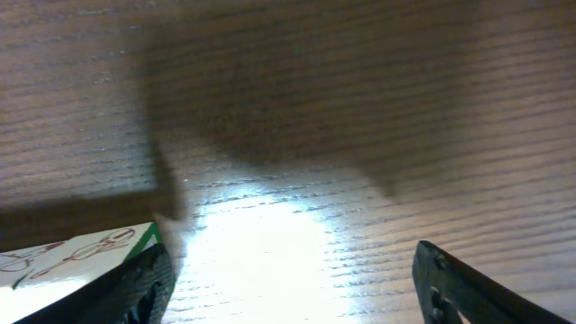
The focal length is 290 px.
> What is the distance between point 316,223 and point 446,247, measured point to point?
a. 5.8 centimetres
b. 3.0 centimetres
a
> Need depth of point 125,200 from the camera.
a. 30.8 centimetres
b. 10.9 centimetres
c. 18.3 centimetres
b
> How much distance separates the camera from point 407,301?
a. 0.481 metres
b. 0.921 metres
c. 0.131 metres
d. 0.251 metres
c
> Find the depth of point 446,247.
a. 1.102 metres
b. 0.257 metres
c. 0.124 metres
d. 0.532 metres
c
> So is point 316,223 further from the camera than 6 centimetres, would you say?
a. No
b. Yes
b
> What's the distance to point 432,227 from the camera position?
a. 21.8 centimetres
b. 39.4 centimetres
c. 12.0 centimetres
c
